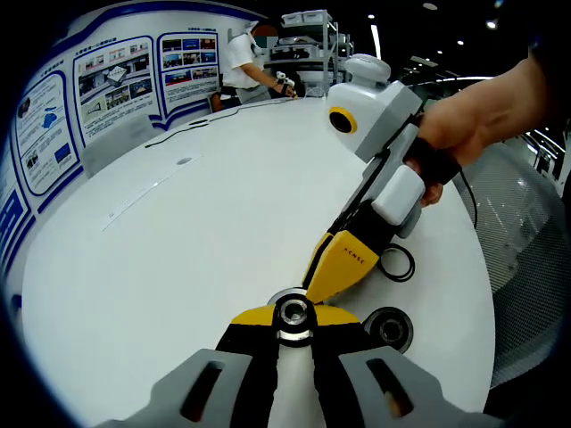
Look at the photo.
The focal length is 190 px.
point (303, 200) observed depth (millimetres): 249
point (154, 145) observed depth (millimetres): 573
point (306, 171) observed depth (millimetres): 311
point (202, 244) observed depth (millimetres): 193
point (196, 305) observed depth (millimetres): 139
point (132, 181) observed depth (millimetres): 340
